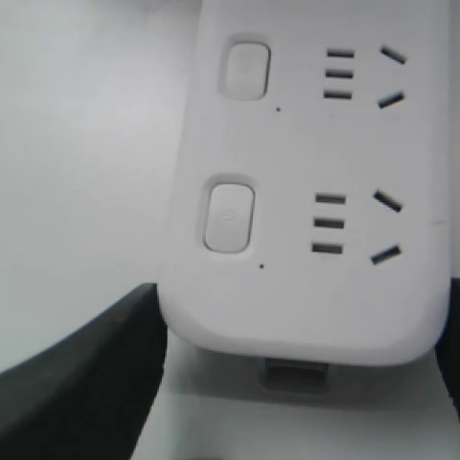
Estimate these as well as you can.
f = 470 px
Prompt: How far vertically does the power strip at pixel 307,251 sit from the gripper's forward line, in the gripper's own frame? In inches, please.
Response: 1.0 inches up

